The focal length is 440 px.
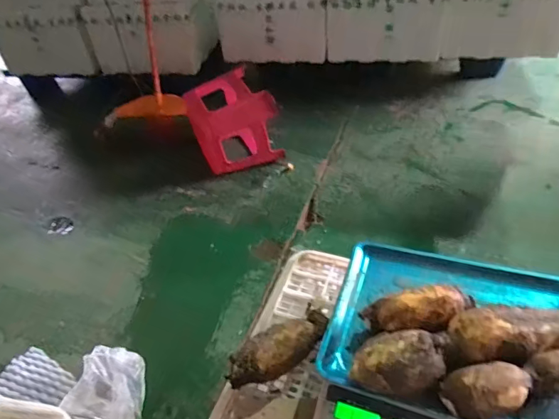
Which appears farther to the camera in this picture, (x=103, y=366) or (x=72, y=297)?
(x=72, y=297)

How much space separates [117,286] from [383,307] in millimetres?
895

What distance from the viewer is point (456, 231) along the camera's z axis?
1326mm

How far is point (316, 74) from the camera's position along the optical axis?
6.635ft

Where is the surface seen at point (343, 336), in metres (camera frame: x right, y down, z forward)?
(0.087, 0.172, 0.596)

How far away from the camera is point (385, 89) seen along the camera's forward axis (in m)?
2.08

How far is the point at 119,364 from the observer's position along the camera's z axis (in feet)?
3.31

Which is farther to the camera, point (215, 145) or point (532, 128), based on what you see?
point (532, 128)

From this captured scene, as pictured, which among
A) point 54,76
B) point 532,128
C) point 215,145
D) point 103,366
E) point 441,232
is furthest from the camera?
point 54,76

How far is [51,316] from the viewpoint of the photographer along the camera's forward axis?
116.9 centimetres

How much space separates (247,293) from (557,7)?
5.228 ft

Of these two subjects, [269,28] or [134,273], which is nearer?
[134,273]

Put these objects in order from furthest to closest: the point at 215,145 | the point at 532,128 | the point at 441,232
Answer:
the point at 532,128 → the point at 215,145 → the point at 441,232

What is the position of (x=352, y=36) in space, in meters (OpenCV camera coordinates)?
(0.307, -0.728, 1.853)

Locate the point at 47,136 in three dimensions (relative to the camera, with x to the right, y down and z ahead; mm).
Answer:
(-1022, -321, 1940)

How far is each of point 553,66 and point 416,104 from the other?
2.543 feet

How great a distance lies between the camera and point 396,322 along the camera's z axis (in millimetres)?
555

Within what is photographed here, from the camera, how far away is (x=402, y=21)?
1.79 meters

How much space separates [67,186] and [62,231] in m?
0.21

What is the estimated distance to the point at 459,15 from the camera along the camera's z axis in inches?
69.38

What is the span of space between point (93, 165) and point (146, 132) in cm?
24.4

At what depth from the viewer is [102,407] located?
94.4cm

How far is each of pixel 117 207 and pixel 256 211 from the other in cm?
61.4
